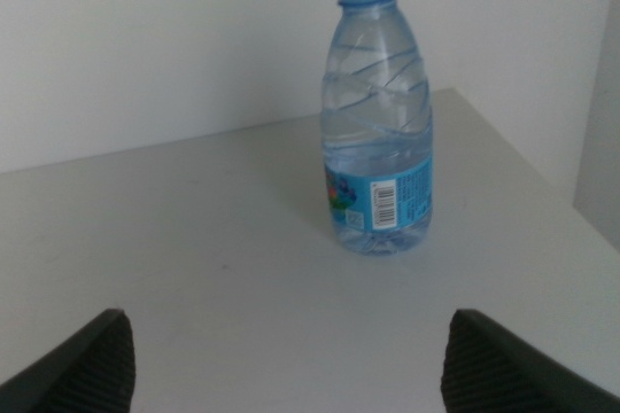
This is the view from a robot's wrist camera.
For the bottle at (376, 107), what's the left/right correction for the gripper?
right 5.4 centimeters
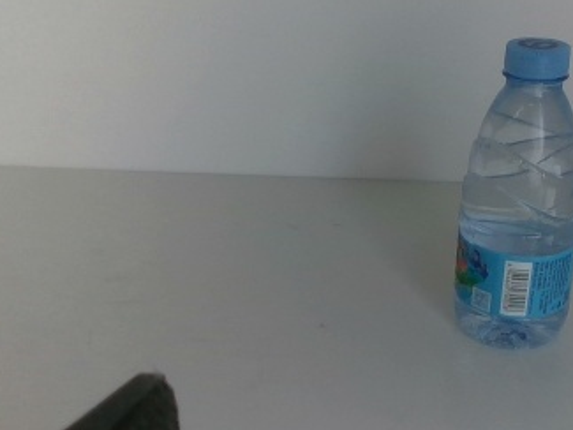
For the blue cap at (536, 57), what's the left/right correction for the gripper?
right 6.6 centimeters
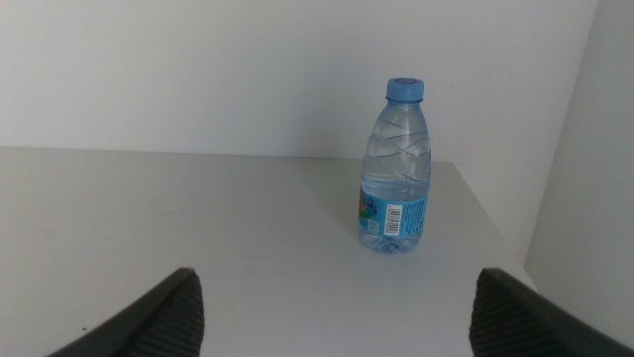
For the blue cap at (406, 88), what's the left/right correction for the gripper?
right 6.9 centimeters
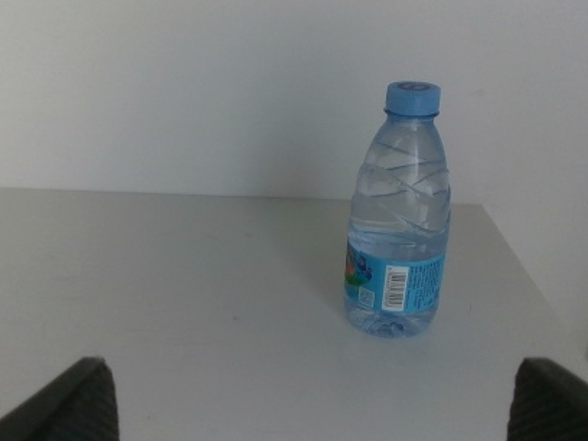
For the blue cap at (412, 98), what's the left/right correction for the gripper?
right 6.8 centimeters
